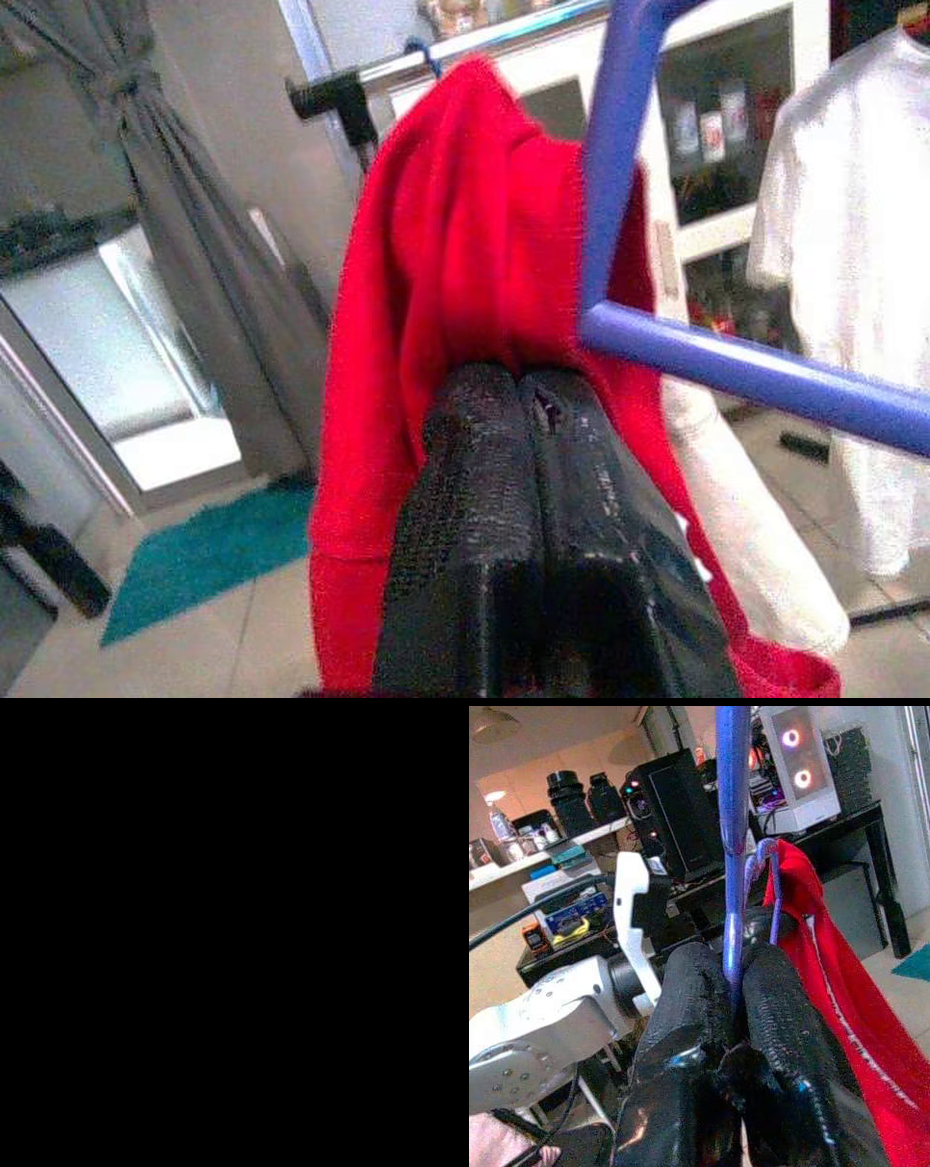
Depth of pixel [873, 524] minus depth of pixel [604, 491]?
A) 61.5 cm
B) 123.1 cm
A)
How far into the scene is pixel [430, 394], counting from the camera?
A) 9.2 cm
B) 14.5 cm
A)
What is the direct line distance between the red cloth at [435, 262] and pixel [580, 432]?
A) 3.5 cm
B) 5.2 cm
A)
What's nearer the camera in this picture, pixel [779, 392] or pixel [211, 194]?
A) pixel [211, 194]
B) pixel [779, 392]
B)
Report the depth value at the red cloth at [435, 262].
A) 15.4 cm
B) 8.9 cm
B)
